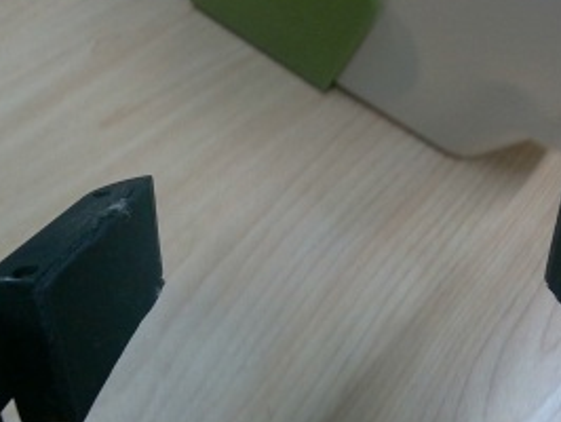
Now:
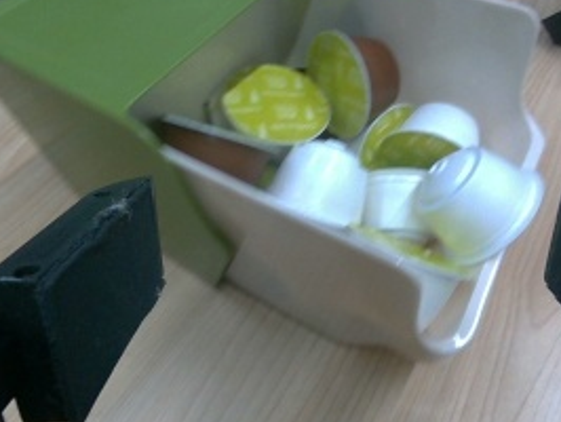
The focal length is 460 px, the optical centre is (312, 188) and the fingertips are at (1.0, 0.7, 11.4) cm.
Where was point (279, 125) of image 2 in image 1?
out of view
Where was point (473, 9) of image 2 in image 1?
out of view
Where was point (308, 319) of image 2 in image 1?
[420, 127]
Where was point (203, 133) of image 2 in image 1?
out of view
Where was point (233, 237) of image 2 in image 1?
out of view
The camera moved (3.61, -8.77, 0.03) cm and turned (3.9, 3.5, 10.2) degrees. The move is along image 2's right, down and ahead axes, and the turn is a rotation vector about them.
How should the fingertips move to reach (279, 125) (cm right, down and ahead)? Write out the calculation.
In image 1: out of view, so can't triangulate
Depth ≈ 22.0 cm
Right of the camera = (x - centre x) * depth / focal length = (279 - 312) * 22.0 / 460 = -1.6 cm
Down from the camera = (y - centre y) * depth / focal length = (125 - 188) * 22.0 / 460 = -3.0 cm
Offset = (right, down, depth) - fingertips = (-1.6, -3.0, 22.0) - (1.0, 0.7, 11.4) = (-2.6, -3.7, 10.6) cm
Would the fingertips close on that exact spot? no
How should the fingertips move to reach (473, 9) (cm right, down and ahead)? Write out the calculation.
In image 1: out of view, so can't triangulate
Depth ≈ 20.6 cm
Right of the camera = (x - centre x) * depth / focal length = (473 - 312) * 20.6 / 460 = 7.2 cm
Down from the camera = (y - centre y) * depth / focal length = (9 - 188) * 20.6 / 460 = -8.0 cm
Offset = (right, down, depth) - fingertips = (7.2, -8.0, 20.6) - (1.0, 0.7, 11.4) = (6.2, -8.7, 9.2) cm
Would the fingertips close on that exact spot? no
